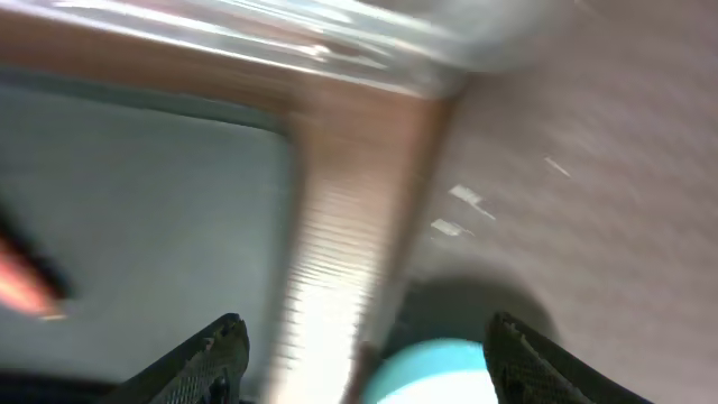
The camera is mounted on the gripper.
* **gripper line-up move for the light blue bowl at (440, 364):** 4.1 cm right, 8.2 cm down
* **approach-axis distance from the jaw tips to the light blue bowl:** 5.9 cm
